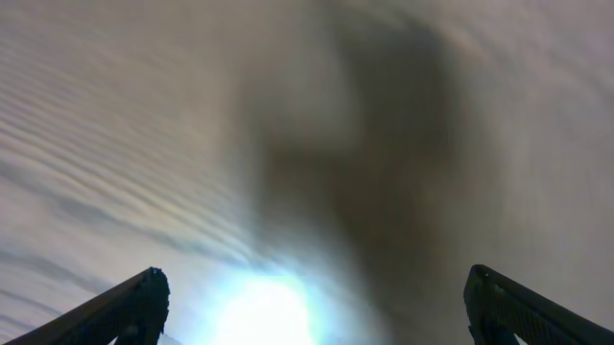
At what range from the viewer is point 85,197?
19.6 cm

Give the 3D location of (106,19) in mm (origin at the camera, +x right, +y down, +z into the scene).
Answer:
(-138, -105, 210)

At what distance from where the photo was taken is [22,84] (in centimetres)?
20.5

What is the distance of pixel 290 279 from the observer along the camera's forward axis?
0.616 feet

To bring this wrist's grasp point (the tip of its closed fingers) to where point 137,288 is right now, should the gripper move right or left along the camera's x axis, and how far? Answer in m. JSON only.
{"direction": "left", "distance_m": 0.043}

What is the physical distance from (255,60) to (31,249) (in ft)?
0.61

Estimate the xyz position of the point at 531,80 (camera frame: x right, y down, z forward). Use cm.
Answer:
(14.3, -6.0, 19.9)

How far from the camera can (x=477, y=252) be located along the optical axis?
0.613ft

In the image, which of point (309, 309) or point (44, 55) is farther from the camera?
point (44, 55)

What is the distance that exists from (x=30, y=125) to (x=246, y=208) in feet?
0.50

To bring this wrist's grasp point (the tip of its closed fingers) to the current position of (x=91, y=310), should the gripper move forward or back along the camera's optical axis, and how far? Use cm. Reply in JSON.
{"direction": "back", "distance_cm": 2.9}

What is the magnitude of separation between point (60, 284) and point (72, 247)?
0.02m

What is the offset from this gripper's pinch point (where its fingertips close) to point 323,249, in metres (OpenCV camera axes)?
(0.010, 0.013, 0.094)

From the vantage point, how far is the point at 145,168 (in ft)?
0.65

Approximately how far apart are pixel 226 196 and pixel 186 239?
0.04 m

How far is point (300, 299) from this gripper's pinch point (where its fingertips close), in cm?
10.0

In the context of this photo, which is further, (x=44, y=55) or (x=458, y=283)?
(x=44, y=55)

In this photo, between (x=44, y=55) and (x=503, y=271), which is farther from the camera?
(x=44, y=55)

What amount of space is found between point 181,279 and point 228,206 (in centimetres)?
5.2

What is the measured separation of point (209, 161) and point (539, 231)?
208 millimetres

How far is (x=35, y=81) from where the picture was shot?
205mm

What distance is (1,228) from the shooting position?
0.19 meters

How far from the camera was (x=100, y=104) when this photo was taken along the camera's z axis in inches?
7.99

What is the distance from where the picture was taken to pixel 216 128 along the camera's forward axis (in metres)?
0.20

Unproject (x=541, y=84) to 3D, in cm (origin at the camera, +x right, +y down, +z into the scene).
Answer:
(15.0, -5.7, 19.8)
